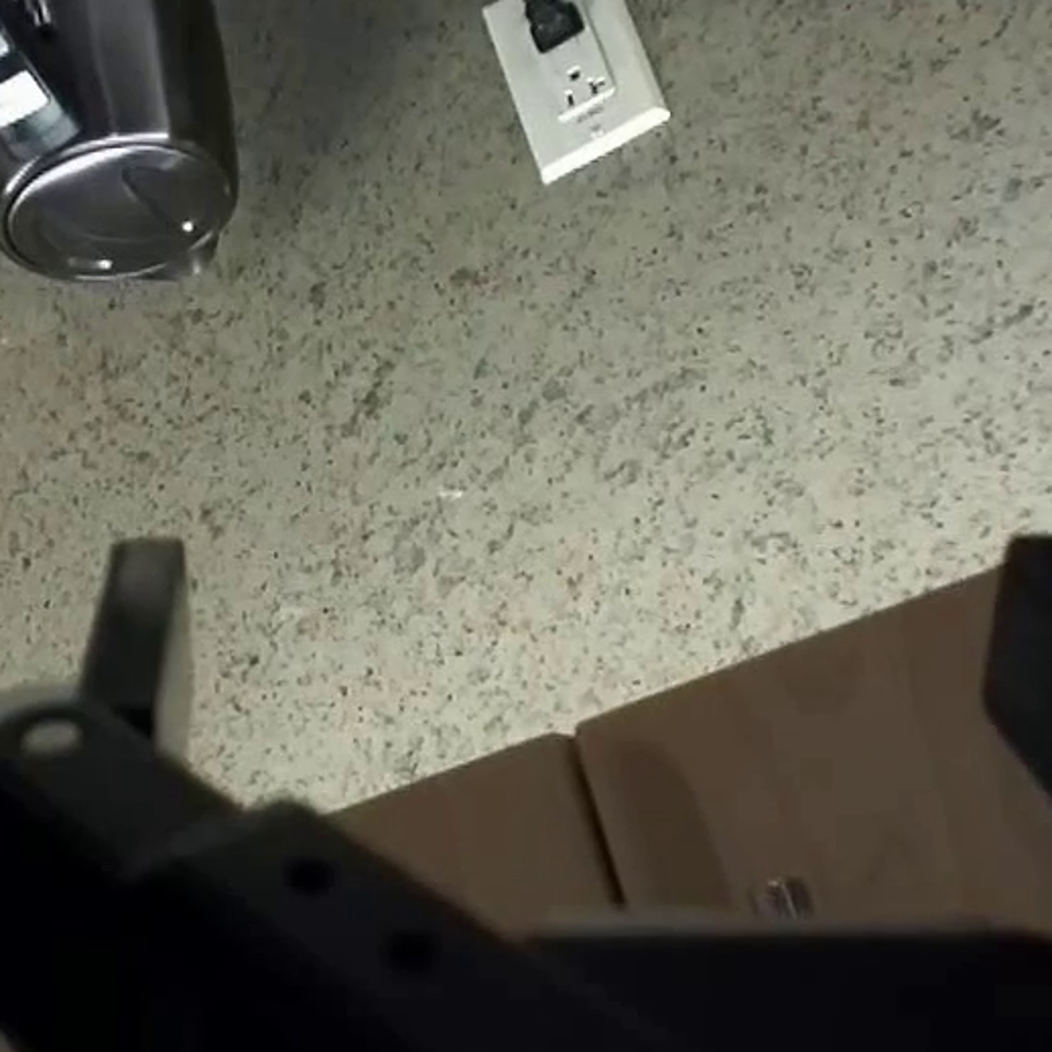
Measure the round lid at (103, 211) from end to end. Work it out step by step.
Real span ≈ 11.1 cm
Opposite edges: (1, 211), (232, 211)
Apparent span = 232 - 1 = 231 px
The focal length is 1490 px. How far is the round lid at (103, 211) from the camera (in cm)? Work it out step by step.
Depth = focal length × real span / apparent span = 1490 × 11.1 / 231 = 71.6 cm
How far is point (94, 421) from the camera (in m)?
0.870
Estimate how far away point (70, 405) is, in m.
0.883
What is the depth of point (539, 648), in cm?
69.3
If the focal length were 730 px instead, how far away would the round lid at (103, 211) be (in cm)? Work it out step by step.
Depth = focal length × real span / apparent span = 730 × 11.1 / 231 = 35.1 cm
